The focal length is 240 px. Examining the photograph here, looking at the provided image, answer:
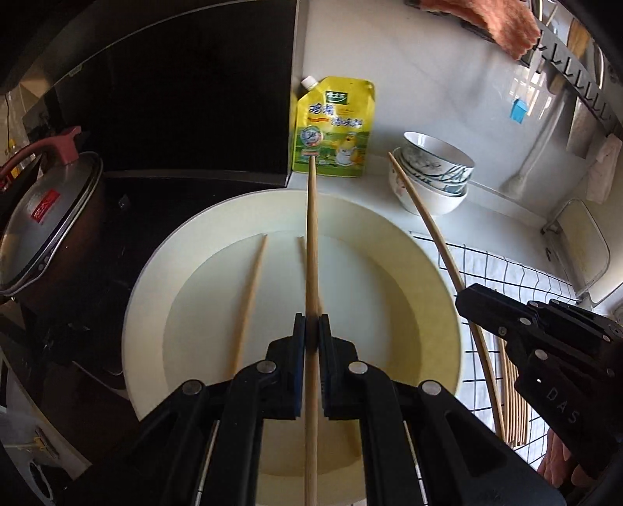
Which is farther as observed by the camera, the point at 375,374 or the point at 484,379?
the point at 484,379

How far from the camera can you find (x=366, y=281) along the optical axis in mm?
257

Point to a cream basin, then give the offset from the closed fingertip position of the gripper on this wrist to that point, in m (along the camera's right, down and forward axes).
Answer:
(156, 311), offset (-0.149, 0.014, 0.061)

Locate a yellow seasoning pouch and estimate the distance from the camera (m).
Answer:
(335,129), 0.348 m

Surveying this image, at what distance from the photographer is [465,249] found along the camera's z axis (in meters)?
0.308

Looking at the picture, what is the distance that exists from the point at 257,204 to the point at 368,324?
17.1cm

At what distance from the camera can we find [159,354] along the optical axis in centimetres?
18.4

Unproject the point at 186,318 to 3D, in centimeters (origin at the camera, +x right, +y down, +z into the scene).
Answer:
(-12.6, 5.8, 21.3)

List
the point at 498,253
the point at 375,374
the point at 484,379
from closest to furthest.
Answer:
1. the point at 375,374
2. the point at 484,379
3. the point at 498,253

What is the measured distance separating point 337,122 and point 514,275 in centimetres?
39.8

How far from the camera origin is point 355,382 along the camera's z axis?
72mm

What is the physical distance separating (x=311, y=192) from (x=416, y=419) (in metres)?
0.164

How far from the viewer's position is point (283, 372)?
0.264 feet

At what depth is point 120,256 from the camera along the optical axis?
20.1 centimetres

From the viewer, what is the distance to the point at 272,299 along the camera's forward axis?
0.236 metres

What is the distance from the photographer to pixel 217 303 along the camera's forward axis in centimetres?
22.7

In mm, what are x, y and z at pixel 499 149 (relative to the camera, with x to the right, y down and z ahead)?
(369, -218, 318)

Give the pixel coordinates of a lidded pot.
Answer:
[51, 218]

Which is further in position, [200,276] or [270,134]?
[270,134]

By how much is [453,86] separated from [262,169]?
1.174ft
